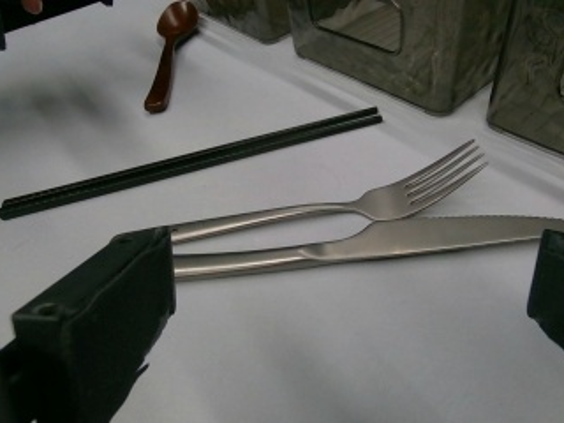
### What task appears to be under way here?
Picking up or sorting utensils

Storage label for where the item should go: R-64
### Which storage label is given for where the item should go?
The item should go to R-64.

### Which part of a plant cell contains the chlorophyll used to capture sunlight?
The chloroplast contains the chlorophyll.

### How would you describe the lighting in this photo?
Dim and rather grey

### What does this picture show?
A metal fork and knife, a pair of dark chopsticks and a brown spoon lie on a white surface near some clear containers, with dark gripper fingers in the foreground.

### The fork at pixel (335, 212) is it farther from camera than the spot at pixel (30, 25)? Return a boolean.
false

